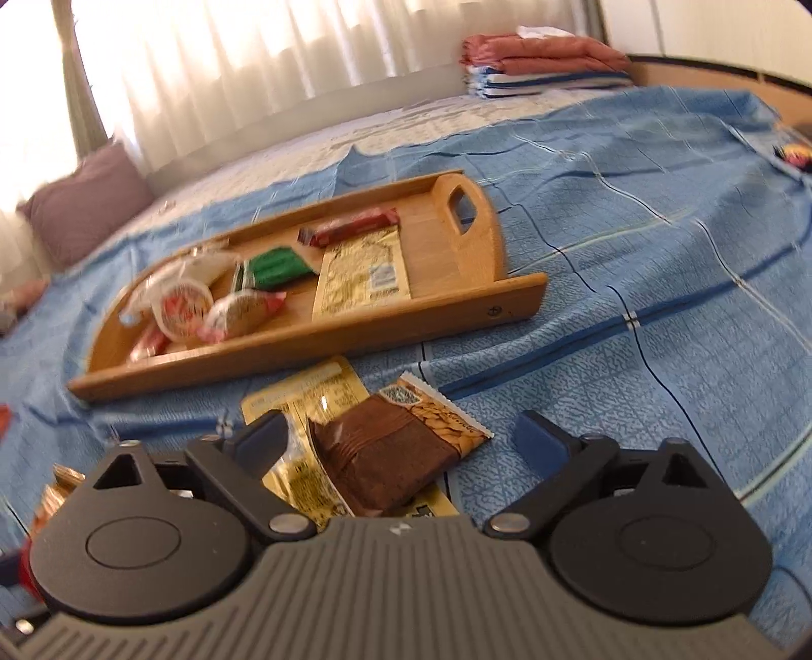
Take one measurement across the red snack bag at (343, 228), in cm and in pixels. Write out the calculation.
Actual size: about 9.2 cm
Edge pixels: (299, 241), (397, 214)
Size in the image = sqrt((397 - 299)^2 + (241 - 214)^2) = 102 px
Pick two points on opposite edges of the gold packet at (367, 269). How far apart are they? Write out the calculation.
Actual size: about 6.5 cm
Edge pixels: (318, 279), (404, 262)
Size in the image = sqrt((404 - 318)^2 + (279 - 262)^2) = 88 px
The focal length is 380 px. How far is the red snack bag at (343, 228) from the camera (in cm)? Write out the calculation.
Depth = focal length * actual size / size in the image = 380 * 9.2 / 102 = 34.3 cm
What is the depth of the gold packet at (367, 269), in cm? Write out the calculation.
Depth = focal length * actual size / size in the image = 380 * 6.5 / 88 = 28.1 cm
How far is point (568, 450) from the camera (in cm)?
8.8
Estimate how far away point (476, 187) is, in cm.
28.2
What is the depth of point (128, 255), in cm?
61.2
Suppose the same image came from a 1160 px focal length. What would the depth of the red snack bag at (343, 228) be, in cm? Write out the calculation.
Depth = focal length * actual size / size in the image = 1160 * 9.2 / 102 = 104.6 cm
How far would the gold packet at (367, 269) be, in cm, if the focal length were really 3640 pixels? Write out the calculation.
Depth = focal length * actual size / size in the image = 3640 * 6.5 / 88 = 268.9 cm
